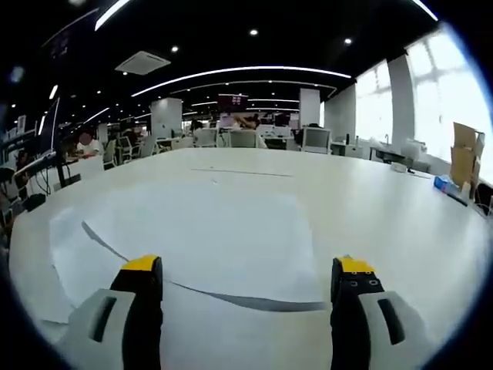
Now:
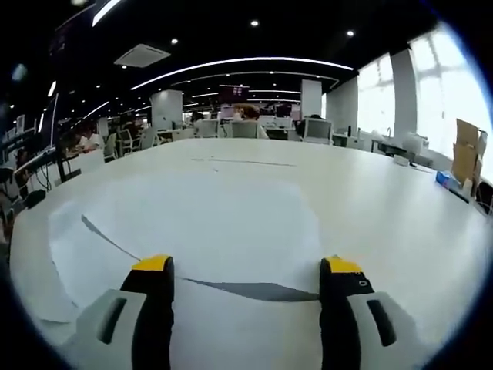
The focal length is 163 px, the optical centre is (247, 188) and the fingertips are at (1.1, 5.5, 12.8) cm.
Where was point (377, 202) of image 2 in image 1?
[375, 209]
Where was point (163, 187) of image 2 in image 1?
[163, 197]
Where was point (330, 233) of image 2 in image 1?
[326, 243]
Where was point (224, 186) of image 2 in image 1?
[222, 197]
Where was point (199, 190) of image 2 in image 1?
[198, 200]
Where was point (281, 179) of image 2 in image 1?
[279, 190]
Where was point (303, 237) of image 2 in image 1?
[298, 248]
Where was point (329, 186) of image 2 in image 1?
[326, 196]
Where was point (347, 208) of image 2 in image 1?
[345, 216]
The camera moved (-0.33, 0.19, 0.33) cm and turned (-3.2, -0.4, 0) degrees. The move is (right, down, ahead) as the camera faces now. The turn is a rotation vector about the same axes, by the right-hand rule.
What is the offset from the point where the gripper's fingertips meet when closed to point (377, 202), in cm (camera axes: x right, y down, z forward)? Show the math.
Same point in image 1: (375, 209)
Lens distortion: too large to triangulate
Estimated depth ≈ 21.9 cm
Right of the camera ≈ 23.0 cm
Down from the camera ≈ 2.5 cm
From the fingertips = (right, down, depth) - fingertips = (23.0, 2.5, 21.9) - (1.1, 5.5, 12.8) = (21.9, -3.0, 9.1) cm
If I closed now, would that point be between the fingertips? no
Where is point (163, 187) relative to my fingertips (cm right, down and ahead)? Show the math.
Same point in image 1: (163, 197)
Lens distortion: small
Without the rotation = (163, 197) rotated by (3.2, 0.4, 0) degrees = (165, 188)
Parallax in x = 165 - 163 = 2 px, too small to triangulate
Estimated depth ≈ 27.7 cm
Right of the camera ≈ -15.6 cm
Down from the camera ≈ -0.1 cm
From the fingertips = (right, down, depth) - fingertips = (-15.6, -0.1, 27.7) - (1.1, 5.5, 12.8) = (-16.7, -5.6, 14.9) cm
If I closed now, would that point be between the fingertips? no
